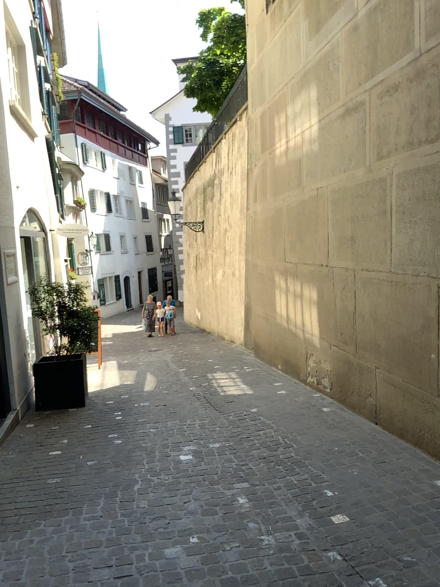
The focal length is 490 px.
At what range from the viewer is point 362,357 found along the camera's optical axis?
483cm

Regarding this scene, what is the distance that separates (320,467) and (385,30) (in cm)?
363

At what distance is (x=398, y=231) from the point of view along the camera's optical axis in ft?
13.2

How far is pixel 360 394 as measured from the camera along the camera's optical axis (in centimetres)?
493

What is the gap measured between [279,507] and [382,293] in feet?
6.84

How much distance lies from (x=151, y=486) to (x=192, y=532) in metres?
0.76

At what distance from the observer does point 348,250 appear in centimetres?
498

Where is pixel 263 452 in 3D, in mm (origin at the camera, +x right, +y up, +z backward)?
(367, -1374, -4207)

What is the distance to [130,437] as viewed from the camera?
476 centimetres

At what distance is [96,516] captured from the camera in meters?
3.19

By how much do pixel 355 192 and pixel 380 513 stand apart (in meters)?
2.94

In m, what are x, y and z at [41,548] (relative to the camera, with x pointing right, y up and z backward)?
(-1.04, -1.49, -2.84)

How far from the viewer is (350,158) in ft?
15.9

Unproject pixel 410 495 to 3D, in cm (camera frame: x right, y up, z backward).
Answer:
(124, -133, -319)

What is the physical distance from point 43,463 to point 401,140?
4027 mm

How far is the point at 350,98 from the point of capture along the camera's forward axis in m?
4.79

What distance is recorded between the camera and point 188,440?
15.1 feet
